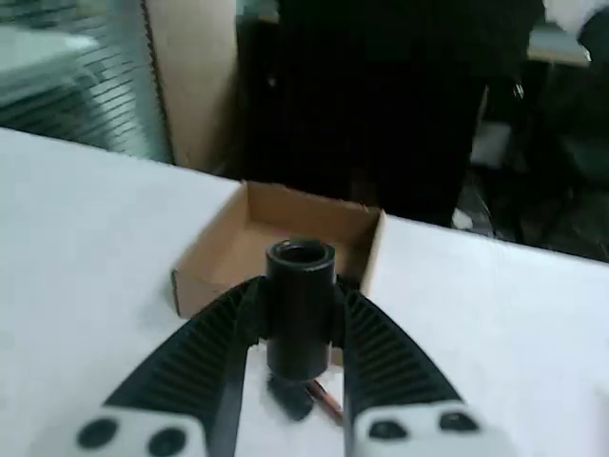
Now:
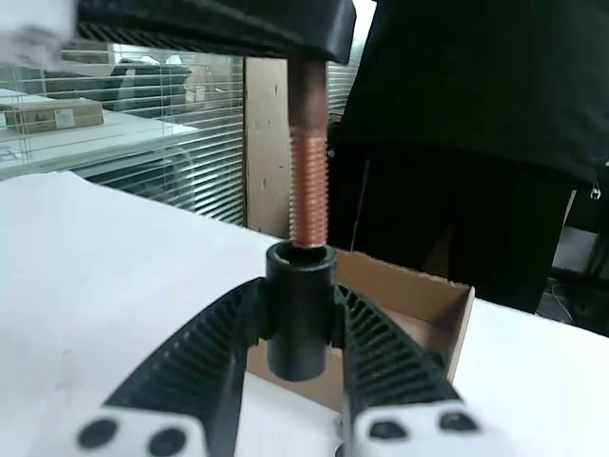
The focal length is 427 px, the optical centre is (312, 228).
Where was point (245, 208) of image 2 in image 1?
[166, 127]
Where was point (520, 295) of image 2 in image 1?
[437, 200]
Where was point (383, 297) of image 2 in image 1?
[305, 226]
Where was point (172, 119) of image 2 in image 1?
[67, 35]
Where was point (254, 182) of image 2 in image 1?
[172, 100]
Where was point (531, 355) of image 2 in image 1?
[435, 265]
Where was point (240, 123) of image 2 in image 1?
[147, 34]
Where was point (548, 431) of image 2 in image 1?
[445, 331]
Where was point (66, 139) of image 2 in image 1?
out of view
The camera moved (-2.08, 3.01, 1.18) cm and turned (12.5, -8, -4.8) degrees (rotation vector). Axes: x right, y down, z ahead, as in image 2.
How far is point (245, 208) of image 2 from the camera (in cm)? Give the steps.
In image 1: (166, 127)
Lens distortion: small
Without the rotation = (166, 127) rotated by (-12.5, 8, 4.8) degrees = (238, 215)
Parallax in x = 238 - 245 = -7 px, too small to triangulate
Estimated depth: about 127.7 cm
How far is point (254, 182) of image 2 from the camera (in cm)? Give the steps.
In image 1: (172, 100)
Lens distortion: small
Without the rotation = (172, 100) rotated by (-12.5, 8, 4.8) degrees = (246, 191)
Parallax in y = 191 - 182 = 9 px, too small to triangulate
Estimated depth: about 126.5 cm
